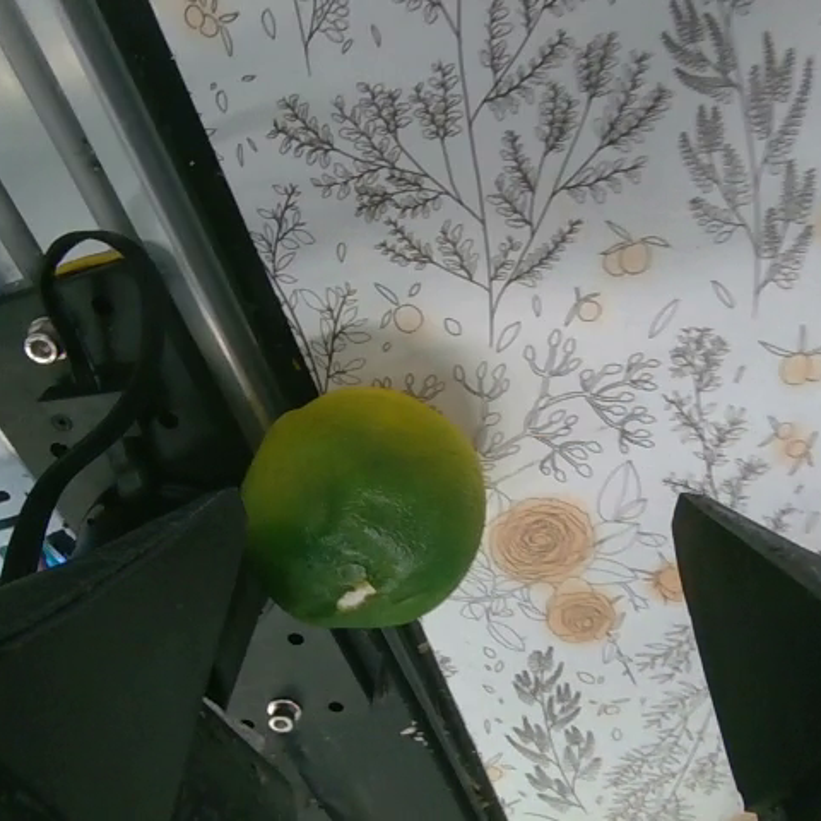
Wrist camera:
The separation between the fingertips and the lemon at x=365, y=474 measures 37 millimeters.
